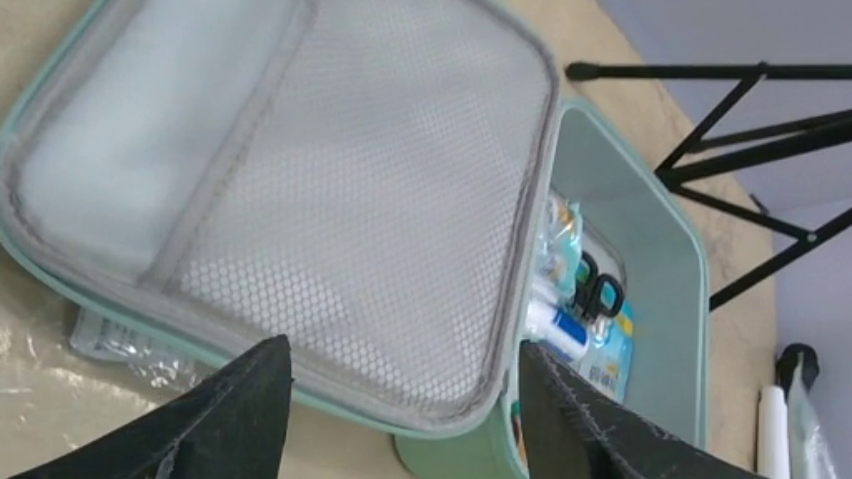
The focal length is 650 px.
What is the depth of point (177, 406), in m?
0.101
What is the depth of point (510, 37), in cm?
38.0
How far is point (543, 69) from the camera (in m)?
0.388
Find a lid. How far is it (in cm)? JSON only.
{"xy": [288, 132], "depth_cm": 28.6}
